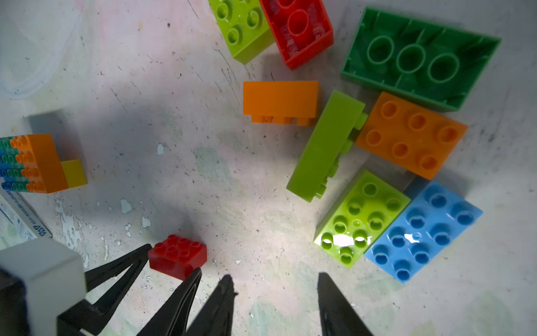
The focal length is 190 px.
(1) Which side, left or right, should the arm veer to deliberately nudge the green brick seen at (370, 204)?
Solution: Right.
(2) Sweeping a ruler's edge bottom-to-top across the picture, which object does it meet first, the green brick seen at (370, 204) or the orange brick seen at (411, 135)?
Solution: The green brick.
